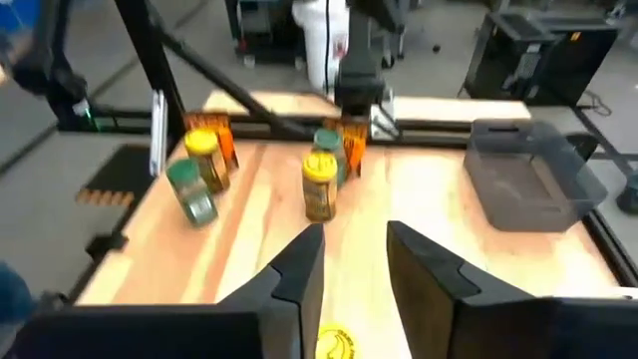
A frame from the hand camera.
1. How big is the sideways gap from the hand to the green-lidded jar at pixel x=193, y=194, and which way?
left 19.5 centimetres
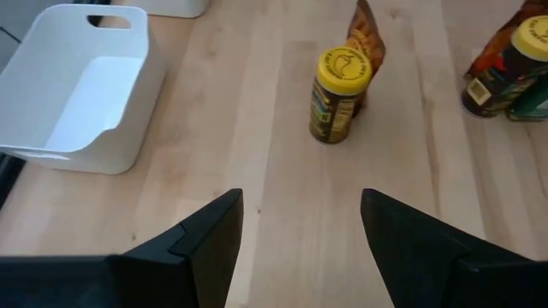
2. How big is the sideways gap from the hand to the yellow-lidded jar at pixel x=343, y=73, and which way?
right 4.8 centimetres
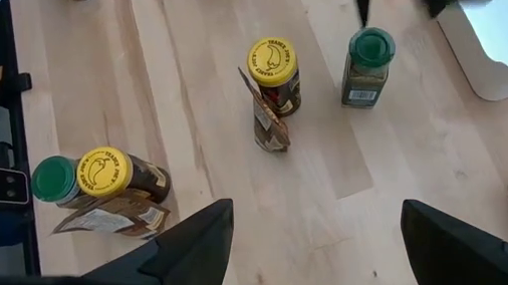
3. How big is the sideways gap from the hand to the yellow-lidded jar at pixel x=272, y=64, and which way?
left 2.5 centimetres
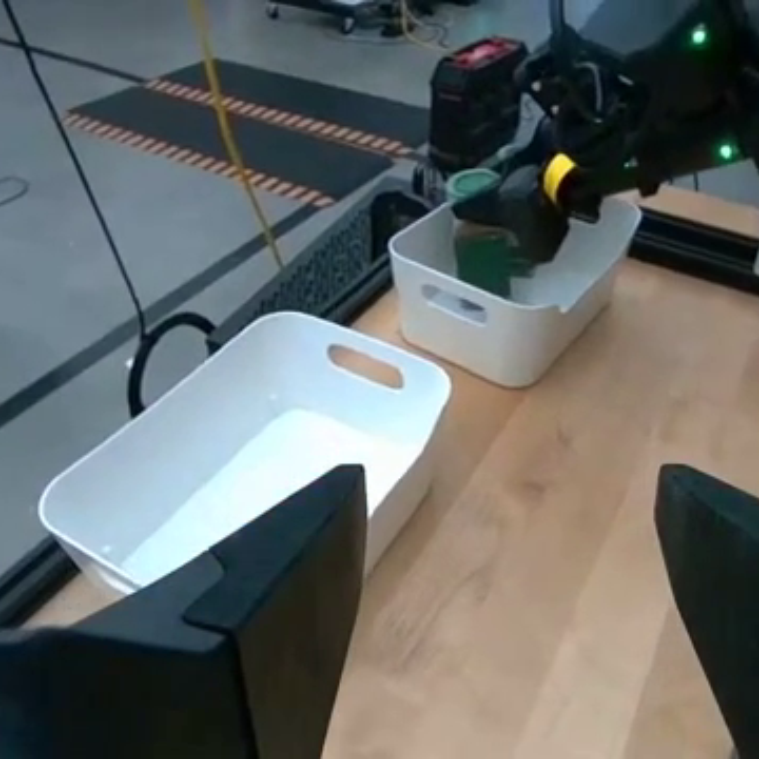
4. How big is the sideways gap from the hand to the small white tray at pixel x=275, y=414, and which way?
left 13.0 centimetres
